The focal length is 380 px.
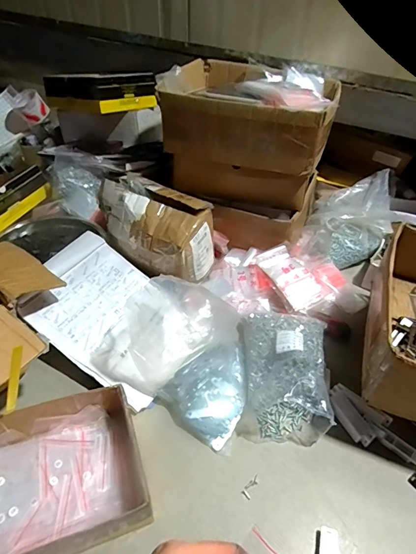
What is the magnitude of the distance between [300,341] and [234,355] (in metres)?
0.11

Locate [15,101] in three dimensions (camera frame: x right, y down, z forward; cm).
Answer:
(-58.5, -53.6, 116.0)

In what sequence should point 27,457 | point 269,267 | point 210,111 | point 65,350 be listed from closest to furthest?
point 27,457 < point 65,350 < point 210,111 < point 269,267

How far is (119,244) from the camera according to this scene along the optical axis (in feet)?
2.47

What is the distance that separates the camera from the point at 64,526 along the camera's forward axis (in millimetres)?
464

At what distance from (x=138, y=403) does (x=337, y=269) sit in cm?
49.5

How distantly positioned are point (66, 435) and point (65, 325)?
184mm

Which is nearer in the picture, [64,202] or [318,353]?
[318,353]

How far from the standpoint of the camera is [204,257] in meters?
0.77

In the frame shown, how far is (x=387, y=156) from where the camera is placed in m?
0.95

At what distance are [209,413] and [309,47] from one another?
75.0cm

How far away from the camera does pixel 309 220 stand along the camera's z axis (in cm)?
89.1

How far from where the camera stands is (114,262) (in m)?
0.75

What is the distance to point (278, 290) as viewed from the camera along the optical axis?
756mm

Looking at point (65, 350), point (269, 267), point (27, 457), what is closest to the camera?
point (27, 457)

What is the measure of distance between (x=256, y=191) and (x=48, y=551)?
0.68 meters

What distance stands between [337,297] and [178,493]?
47.9cm

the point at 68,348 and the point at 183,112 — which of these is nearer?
the point at 68,348

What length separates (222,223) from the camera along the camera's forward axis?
0.88 metres

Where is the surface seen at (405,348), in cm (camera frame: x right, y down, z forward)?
(30.3, 11.0, 58.2)

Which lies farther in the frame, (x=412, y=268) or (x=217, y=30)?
(x=217, y=30)

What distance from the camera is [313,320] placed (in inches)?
27.22

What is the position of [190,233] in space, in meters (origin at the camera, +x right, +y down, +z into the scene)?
(-0.032, -0.081, 0.699)
